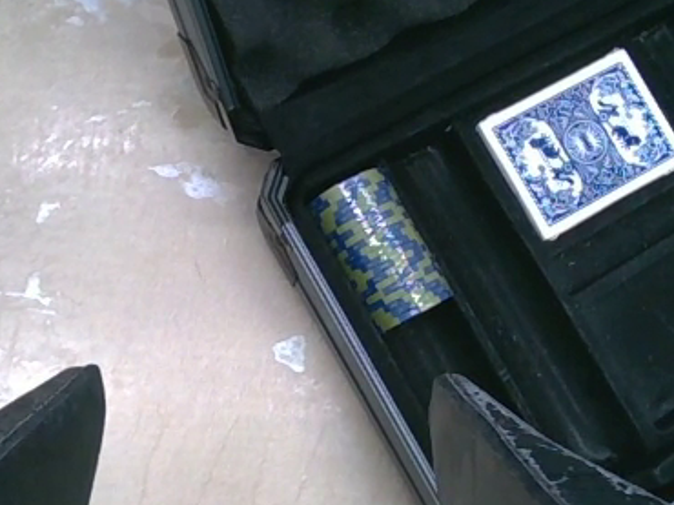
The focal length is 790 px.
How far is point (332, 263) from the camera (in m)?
0.346
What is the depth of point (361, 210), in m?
0.342
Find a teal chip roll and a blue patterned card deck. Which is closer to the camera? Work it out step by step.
Teal chip roll: at (367, 225), depth ≈ 34.1 cm
Blue patterned card deck: at (582, 139), depth ≈ 38.3 cm
Depths: 34.1 < 38.3
Closer: teal chip roll
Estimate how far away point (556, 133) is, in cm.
38.2
